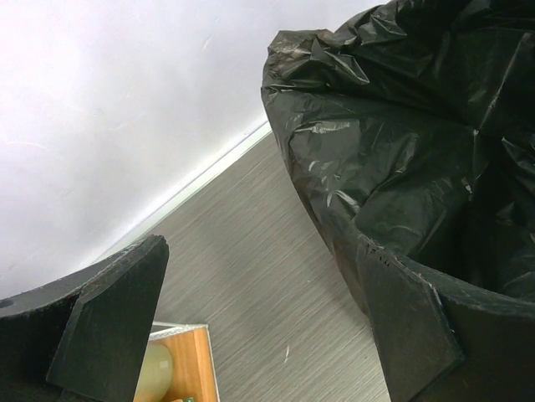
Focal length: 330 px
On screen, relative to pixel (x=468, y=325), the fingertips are higher.
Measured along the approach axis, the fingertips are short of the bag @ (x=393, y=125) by 4.5 inches.
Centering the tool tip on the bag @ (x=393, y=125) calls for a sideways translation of 3.8 inches to the right.
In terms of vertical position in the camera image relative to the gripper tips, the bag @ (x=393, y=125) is further up.
